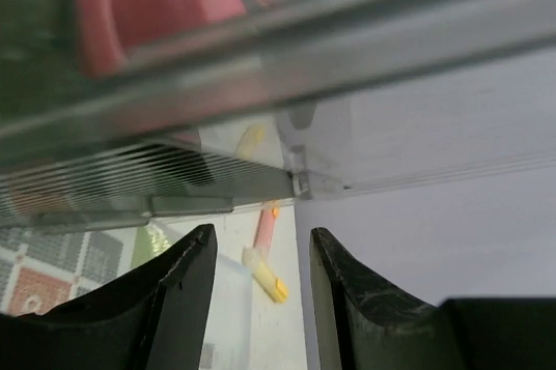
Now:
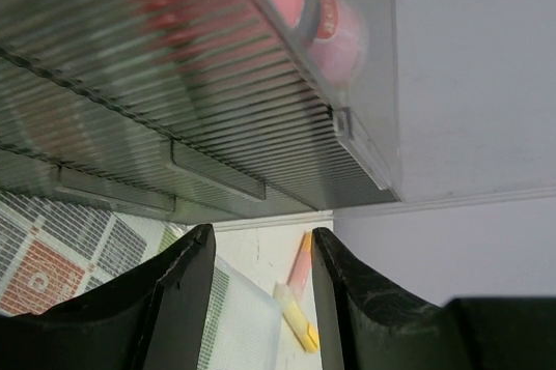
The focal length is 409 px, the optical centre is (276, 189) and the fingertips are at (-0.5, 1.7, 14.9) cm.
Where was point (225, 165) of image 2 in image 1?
[196, 196]
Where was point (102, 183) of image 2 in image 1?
[80, 216]
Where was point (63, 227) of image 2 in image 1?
[45, 249]
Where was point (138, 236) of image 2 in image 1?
[114, 239]
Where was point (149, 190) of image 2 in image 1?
[123, 212]
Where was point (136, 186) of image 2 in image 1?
[111, 212]
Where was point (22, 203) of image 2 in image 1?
[3, 237]
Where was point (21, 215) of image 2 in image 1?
[4, 248]
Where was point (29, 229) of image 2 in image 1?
[14, 259]
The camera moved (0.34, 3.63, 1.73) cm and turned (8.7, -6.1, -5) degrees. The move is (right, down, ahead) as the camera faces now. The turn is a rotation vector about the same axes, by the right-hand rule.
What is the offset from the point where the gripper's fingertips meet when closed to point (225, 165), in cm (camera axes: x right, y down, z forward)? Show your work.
Same point in image 1: (196, 196)
Lens distortion: small
With the camera's turn undone = (196, 196) rotated by (-8.7, 6.1, 5) degrees = (237, 253)
Parallax in y = 253 − 165 = 88 px
Pixels from centre = 253 − 189 = 64 px
Depth = (focal length × move down − pixels from centre × move ahead) / parallax = (409 × 3.63 − 64 × 1.73) / 88 = (1484.67 − 110.72) / 88 = 1373.95 / 88 = 15.6 cm
Right of the camera = (x − centre x) × depth / focal length = (225 − 276) × 15.6 / 409 = -1.9 cm
Down from the camera = (y − centre y) × depth / focal length = (165 − 189) × 15.6 / 409 = -0.9 cm
Offset = (right, down, depth) − fingertips = (-1.9, -0.9, 15.6) − (-0.5, 1.7, 14.9) = (-1.4, -2.6, 0.7) cm
Between the fingers? no
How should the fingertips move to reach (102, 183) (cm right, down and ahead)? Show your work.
Same point in image 1: (80, 216)
Lens distortion: small
With the camera's turn undone = (80, 216) rotated by (-8.7, 6.1, 5) degrees = (124, 262)
Parallax in y = 262 − 183 = 79 px
Pixels from centre = 262 − 189 = 73 px
Depth = (focal length × move down − pixels from centre × move ahead) / parallax = (409 × 3.63 − 73 × 1.73) / 79 = (1484.67 − 126.29) / 79 = 1358.38 / 79 = 17.2 cm
Right of the camera = (x − centre x) × depth / focal length = (102 − 276) × 17.2 / 409 = -7.3 cm
Down from the camera = (y − centre y) × depth / focal length = (183 − 189) × 17.2 / 409 = -0.3 cm
Offset = (right, down, depth) − fingertips = (-7.3, -0.3, 17.2) − (-0.5, 1.7, 14.9) = (-6.8, -2.0, 2.3) cm
Between the fingers? no
